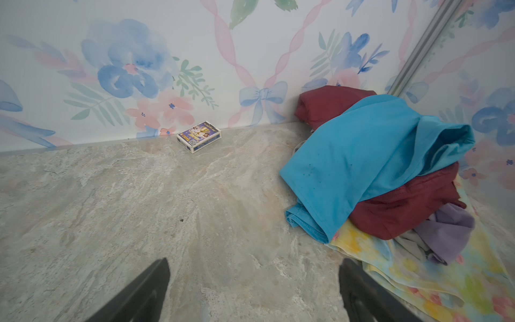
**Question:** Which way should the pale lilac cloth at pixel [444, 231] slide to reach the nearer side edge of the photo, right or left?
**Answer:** right

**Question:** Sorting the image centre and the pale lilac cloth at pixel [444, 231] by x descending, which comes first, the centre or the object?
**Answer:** the object

